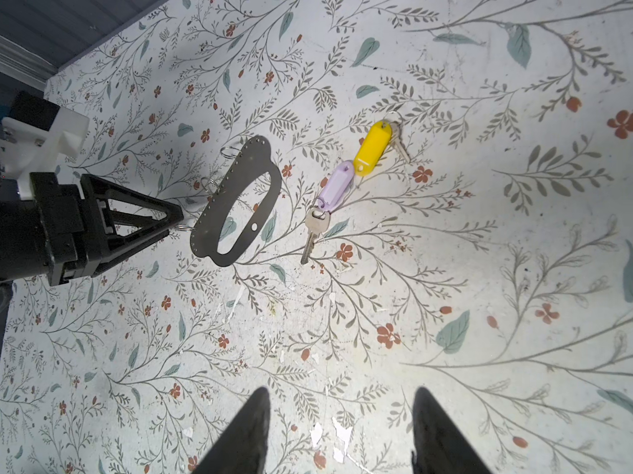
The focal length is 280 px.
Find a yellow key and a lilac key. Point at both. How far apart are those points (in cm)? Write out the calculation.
Yellow key: pixel (379, 134), depth ≈ 24.6 cm
Lilac key: pixel (329, 198), depth ≈ 26.1 cm
Gap in the image plane ≈ 6.8 cm
Depth gap = 26.1 - 24.6 = 1.5 cm
Distance = sqrt(gap in the image plane^2 + depth gap^2) = sqrt(6.8^2 + 1.5^2) = 7.0 cm
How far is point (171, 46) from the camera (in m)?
0.413
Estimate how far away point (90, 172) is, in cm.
46.6
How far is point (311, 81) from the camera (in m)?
0.294
